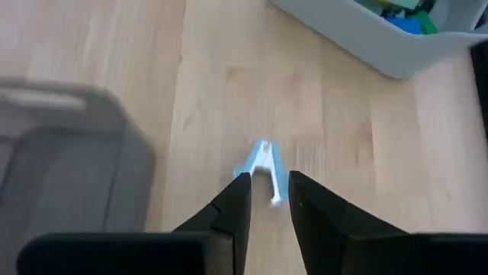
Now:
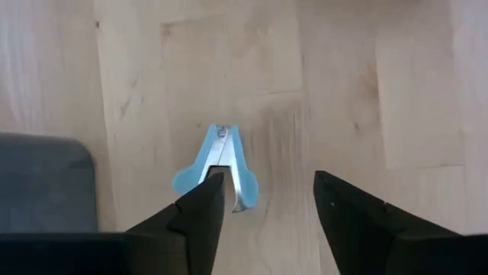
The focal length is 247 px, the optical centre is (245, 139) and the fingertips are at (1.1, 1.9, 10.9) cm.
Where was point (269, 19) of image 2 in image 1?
[303, 79]
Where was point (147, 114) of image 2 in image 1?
[205, 128]
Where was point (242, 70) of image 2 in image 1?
[281, 108]
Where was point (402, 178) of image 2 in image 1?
[389, 200]
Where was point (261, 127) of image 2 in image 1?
[290, 150]
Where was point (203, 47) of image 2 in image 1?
[255, 88]
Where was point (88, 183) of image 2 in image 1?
[148, 173]
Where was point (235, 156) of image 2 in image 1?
[274, 164]
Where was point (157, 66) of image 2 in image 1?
[219, 95]
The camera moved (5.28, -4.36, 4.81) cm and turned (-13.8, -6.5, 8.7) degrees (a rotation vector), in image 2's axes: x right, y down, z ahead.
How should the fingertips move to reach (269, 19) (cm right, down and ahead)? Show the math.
Same point in image 1: (303, 79)
Lens distortion: small
Corrected for the turn = (303, 79) rotated by (13.8, 6.5, -8.7) degrees = (325, -5)
Shift in x = 325 - 269 = 56 px
Pixels from centre = 325 - 245 = 80 px
Depth = (focal length * move right - pixels from centre * move ahead) / shift = (247 * 5.28 - 80 * 4.81) / 56 = (1304.16 - 384.8) / 56 = 919.36 / 56 = 16.4 cm
Right of the camera = (x - centre x) * depth / focal length = (269 - 245) * 16.4 / 247 = 1.6 cm
Down from the camera = (y - centre y) * depth / focal length = (19 - 139) * 16.4 / 247 = -8.0 cm
Offset = (right, down, depth) - fingertips = (1.6, -8.0, 16.4) - (1.1, 1.9, 10.9) = (0.5, -9.9, 5.5) cm
Would closing now pinch that exact spot? no
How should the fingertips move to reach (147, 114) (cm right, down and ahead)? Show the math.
Same point in image 1: (205, 128)
Lens distortion: small
Corrected for the turn = (205, 128) rotated by (13.8, 6.5, -8.7) degrees = (227, 72)
Shift in x = 227 - 147 = 80 px
Pixels from centre = 227 - 245 = -18 px
Depth = (focal length * move right - pixels from centre * move ahead) / shift = (247 * 5.28 - (-18) * 4.81) / 80 = (1304.16 - (-86.58)) / 80 = 1390.74 / 80 = 17.4 cm
Right of the camera = (x - centre x) * depth / focal length = (147 - 245) * 17.4 / 247 = -6.9 cm
Down from the camera = (y - centre y) * depth / focal length = (114 - 139) * 17.4 / 247 = -1.8 cm
Offset = (right, down, depth) - fingertips = (-6.9, -1.8, 17.4) - (1.1, 1.9, 10.9) = (-8.0, -3.7, 6.5) cm
Would closing now pinch that exact spot? no
